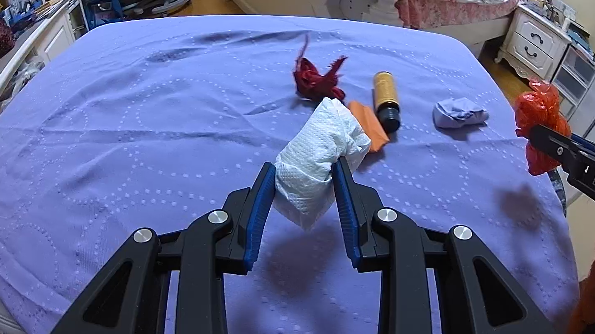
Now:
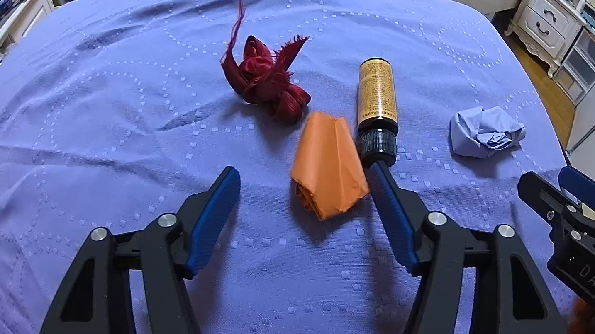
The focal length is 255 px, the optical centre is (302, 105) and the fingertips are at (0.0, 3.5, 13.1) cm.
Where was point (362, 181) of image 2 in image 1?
[384, 135]
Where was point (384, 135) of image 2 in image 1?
[392, 111]
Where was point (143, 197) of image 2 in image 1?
[241, 154]
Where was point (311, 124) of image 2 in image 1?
[350, 108]
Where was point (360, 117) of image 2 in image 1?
[377, 104]
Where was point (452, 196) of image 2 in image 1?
[438, 149]
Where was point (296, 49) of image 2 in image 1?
[338, 64]
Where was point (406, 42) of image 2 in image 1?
[401, 64]
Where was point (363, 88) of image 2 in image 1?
[377, 88]
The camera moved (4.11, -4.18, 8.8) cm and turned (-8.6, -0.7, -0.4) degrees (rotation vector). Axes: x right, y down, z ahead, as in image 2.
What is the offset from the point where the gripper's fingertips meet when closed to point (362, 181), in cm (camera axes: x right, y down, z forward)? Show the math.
Same point in image 1: (384, 135)
Lens distortion: small
Without the rotation = (384, 135) rotated by (8.6, 0.7, 0.4) degrees = (387, 97)
Parallax in y = 97 − 181 = -84 px
Pixels from centre = 97 − 105 = -8 px
Depth = (focal length × move down − pixels from centre × move ahead) ÷ parallax = (255 × (-4.18) − (-8) × 8.8) ÷ (-84) = (-1065.9 − (-70.4)) ÷ (-84) = -995.5 ÷ (-84) = 11.9 cm
Right of the camera ≈ 3.0 cm
Down from the camera ≈ 3.7 cm
Offset = (right, down, depth) − fingertips = (3.0, 3.7, 11.9) − (0.0, 3.5, 13.1) = (3.0, 0.2, -1.2) cm
Would the fingertips close on that exact spot? maybe
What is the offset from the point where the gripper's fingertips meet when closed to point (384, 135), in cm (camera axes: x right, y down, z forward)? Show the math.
Same point in image 1: (392, 111)
Lens distortion: small
Without the rotation = (392, 111) rotated by (8.6, 0.7, 0.4) degrees = (396, 73)
Parallax in y = 73 − 135 = -62 px
Pixels from centre = 73 − 105 = -32 px
Depth = (focal length × move down − pixels from centre × move ahead) ÷ parallax = (255 × (-4.18) − (-32) × 8.8) ÷ (-62) = (-1065.9 − (-281.6)) ÷ (-62) = -784.3 ÷ (-62) = 12.6 cm
Right of the camera ≈ 4.3 cm
Down from the camera ≈ 1.5 cm
Offset = (right, down, depth) − fingertips = (4.3, 1.5, 12.6) − (0.0, 3.5, 13.1) = (4.3, -2.0, -0.5) cm
Would the fingertips close on that exact spot? no
